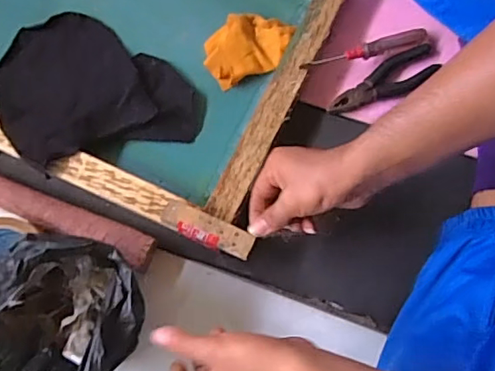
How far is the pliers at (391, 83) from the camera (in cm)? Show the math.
Opposite edges: (330, 107), (440, 69)
Actual size parallel to the image plane: about 14.1 cm
Size in the image = sqrt((440 - 330)^2 + (107 - 69)^2) = 116 px
Focal length: about 530 px
Depth = focal length * actual size / size in the image = 530 * 14.1 / 116 = 64.4 cm
